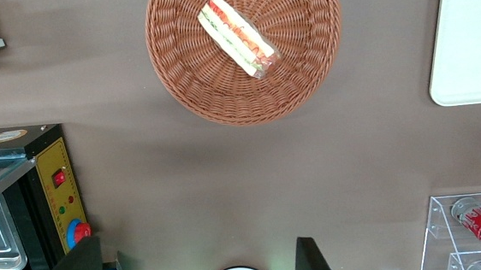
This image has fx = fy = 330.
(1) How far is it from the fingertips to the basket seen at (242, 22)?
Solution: Around 14.3 in to the basket seen at (242, 22).
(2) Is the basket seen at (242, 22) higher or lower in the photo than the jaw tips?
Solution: The basket seen at (242, 22) is higher in the photo.
